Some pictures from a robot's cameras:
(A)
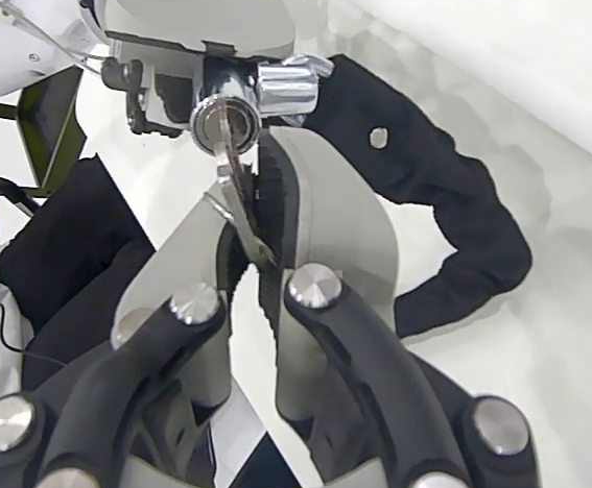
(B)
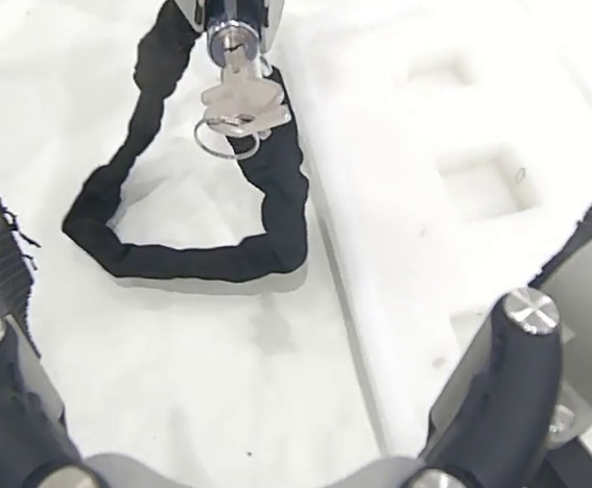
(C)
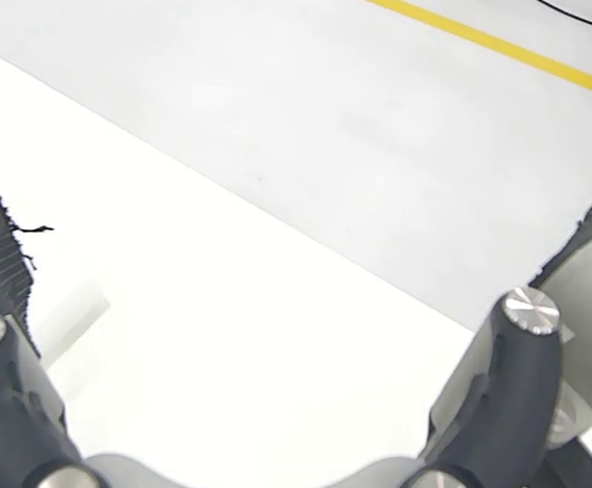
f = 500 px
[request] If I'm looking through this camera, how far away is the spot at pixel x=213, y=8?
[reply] ~1.590 m
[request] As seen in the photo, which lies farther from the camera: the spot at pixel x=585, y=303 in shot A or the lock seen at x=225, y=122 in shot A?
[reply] the spot at pixel x=585, y=303 in shot A
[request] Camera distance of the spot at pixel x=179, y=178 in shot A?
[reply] ~0.451 m
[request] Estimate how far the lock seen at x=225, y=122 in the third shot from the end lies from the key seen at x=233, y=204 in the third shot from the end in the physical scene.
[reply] ~0.026 m
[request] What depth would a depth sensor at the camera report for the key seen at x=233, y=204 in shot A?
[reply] ~0.112 m
